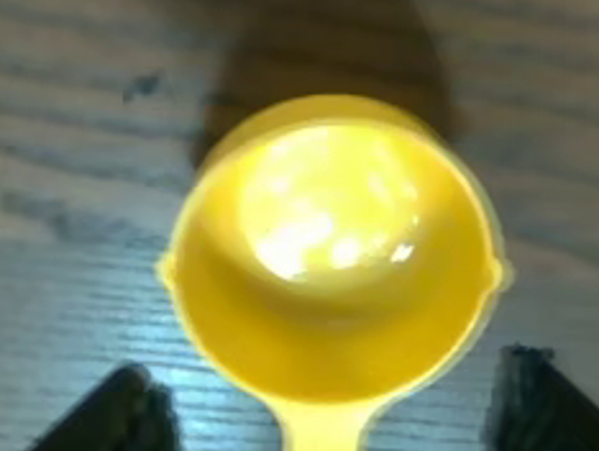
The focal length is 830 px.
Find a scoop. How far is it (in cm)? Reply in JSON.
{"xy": [336, 272], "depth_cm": 19.3}
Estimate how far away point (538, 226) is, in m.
0.200
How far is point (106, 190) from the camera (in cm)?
19.0
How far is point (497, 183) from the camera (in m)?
0.197
